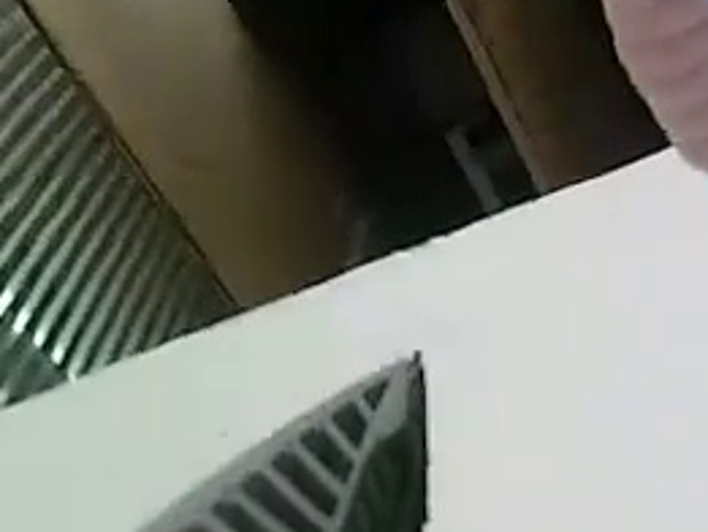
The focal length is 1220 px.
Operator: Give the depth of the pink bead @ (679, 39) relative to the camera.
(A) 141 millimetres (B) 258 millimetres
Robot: A
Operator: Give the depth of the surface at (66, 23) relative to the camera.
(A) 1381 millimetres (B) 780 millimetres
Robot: A
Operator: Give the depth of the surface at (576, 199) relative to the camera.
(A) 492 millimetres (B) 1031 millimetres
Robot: A
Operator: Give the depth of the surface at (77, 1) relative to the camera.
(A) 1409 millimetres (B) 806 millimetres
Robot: A
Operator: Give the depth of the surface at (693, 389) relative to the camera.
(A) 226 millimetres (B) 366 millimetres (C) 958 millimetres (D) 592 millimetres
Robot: B
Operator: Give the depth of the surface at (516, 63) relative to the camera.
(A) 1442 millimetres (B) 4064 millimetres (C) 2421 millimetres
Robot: A
